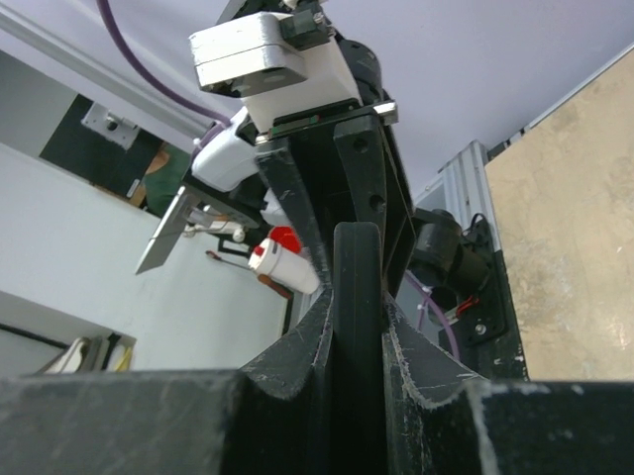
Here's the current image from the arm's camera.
Q1. Any idea how far the surface at (x=428, y=293) is from the surface at (x=575, y=38)?
A. 17.6 inches B. 10.4 inches C. 29.5 inches
A1. A

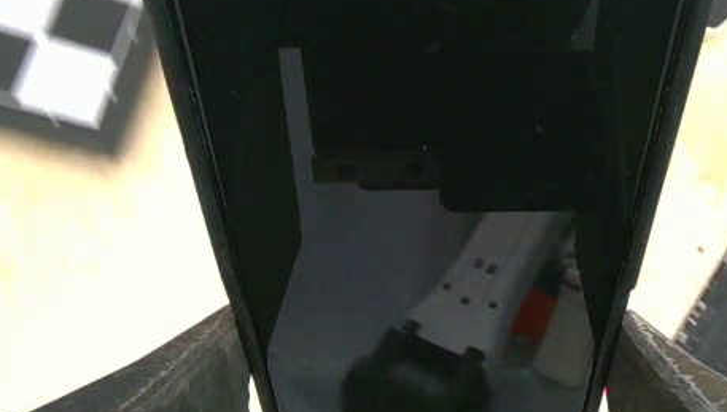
Q2. Any idea how far the surface at (x=514, y=18) is from the surface at (x=476, y=37)?
A2. 0.2 inches

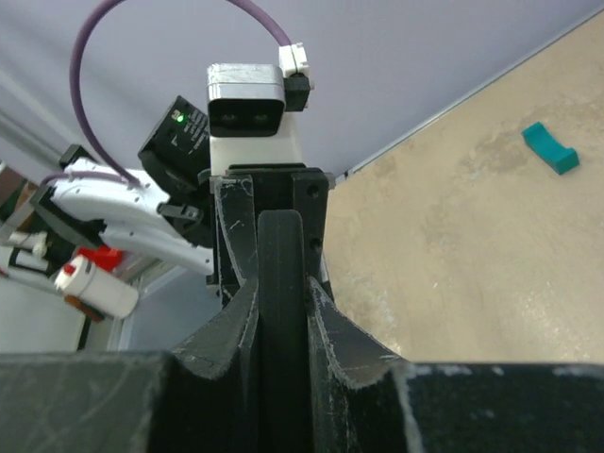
Q3. Any idea how far the surface at (x=305, y=140) is from the surface at (x=499, y=175)?
A. 19.9 inches B. 13.6 inches C. 9.3 inches
A3. B

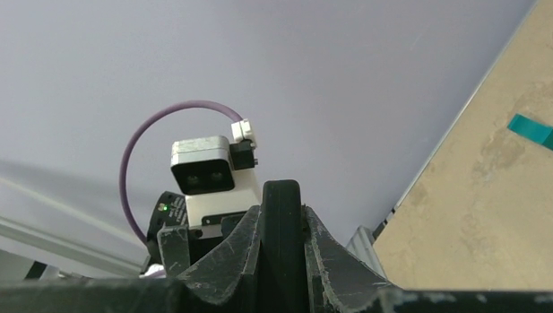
Q4. Any idea how far the surface at (x=51, y=130) is from the surface at (x=351, y=268)?
A. 4.5 inches B. 8.9 inches C. 35.2 inches D. 17.7 inches
A4. C

